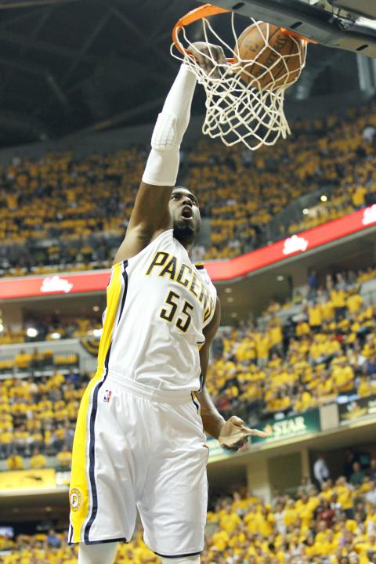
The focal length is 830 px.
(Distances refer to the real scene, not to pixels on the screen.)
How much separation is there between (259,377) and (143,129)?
15.2m

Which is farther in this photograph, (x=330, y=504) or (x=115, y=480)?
(x=330, y=504)

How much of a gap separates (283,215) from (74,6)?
30.9 ft

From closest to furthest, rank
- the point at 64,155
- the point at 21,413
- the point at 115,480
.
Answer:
the point at 115,480, the point at 21,413, the point at 64,155

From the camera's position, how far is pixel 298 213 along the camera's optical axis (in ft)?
70.7

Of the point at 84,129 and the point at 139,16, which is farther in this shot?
the point at 84,129

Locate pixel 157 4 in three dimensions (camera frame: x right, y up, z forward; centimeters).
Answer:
(-93, 834, 2481)

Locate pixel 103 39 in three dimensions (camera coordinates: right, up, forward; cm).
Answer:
(-279, 795, 2708)

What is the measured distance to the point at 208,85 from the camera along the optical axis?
165 inches

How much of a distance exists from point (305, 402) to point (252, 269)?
23.4 feet

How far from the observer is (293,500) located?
51.4 feet

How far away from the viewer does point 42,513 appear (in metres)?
23.4

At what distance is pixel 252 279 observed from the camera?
23.7m

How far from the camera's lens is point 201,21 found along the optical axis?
15.7ft

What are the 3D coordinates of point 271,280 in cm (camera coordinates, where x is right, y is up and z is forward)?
(242, 6, 2398)

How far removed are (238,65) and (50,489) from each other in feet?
53.4

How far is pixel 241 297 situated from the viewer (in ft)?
82.9

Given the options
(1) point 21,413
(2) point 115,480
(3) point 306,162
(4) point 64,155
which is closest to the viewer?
(2) point 115,480

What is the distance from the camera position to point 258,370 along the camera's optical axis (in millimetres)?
19109

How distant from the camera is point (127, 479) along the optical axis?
324 centimetres

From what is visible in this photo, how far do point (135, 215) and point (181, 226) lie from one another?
260mm

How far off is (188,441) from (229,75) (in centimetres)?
201
